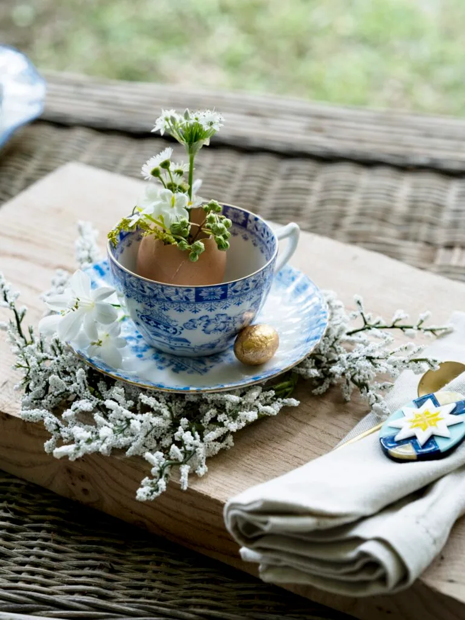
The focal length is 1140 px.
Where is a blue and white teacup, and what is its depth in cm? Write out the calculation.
Pixel: (204, 303)
Endpoints: (132, 318), (295, 247)
Apparent span = √((295 - 132)² + (318 - 247)²) = 178 px
Real span ≈ 9.4 cm
Distance from the camera = focal length × real span / apparent span = 1140 × 9.4 / 178 = 60.2 cm
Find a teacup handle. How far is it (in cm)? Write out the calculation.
Pixel: (290, 246)
Endpoints: (277, 273), (293, 222)
Apparent span = √((293 - 277)² + (273 - 222)²) = 53 px
Real span ≈ 3.0 cm
Distance from the camera = focal length × real span / apparent span = 1140 × 3.0 / 53 = 64.5 cm
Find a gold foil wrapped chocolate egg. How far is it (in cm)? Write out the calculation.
Pixel: (256, 344)
Endpoints: (236, 356), (277, 332)
Apparent span = √((277 - 236)² + (356 - 332)²) = 48 px
Real span ≈ 2.5 cm
Distance from the camera = focal length × real span / apparent span = 1140 × 2.5 / 48 = 59.4 cm
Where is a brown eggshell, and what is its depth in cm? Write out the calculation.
Pixel: (180, 263)
Endpoints: (137, 258), (225, 268)
Apparent span = √((225 - 137)² + (268 - 258)²) = 89 px
Real span ≈ 4.6 cm
Distance from the camera = focal length × real span / apparent span = 1140 × 4.6 / 89 = 58.9 cm
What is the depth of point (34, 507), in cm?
61.4
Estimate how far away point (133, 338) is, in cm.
63.2
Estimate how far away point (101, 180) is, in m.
0.84
